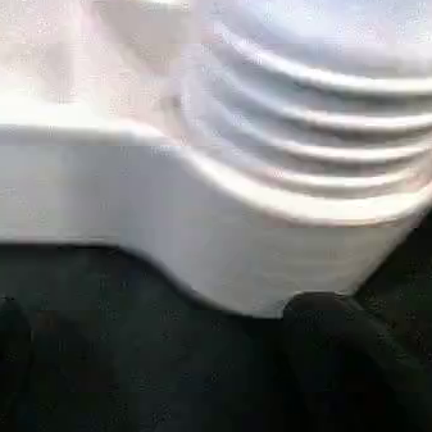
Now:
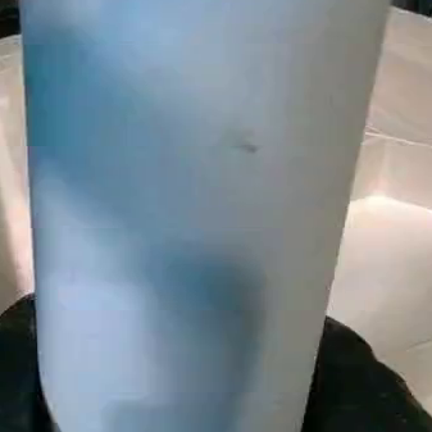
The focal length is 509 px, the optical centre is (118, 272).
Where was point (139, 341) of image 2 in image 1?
out of view
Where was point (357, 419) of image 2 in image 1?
out of view
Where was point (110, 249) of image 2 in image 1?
out of view
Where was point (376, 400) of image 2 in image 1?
on the gripper
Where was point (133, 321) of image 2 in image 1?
out of view
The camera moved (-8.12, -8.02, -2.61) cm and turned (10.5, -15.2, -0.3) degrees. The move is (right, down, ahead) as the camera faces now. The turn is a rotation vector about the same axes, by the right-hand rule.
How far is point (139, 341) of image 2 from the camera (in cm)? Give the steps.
In image 1: out of view, so can't triangulate
Estimated depth: about 6.2 cm
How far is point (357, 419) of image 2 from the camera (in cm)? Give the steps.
In image 1: out of view, so can't triangulate
Estimated depth: about 7.0 cm
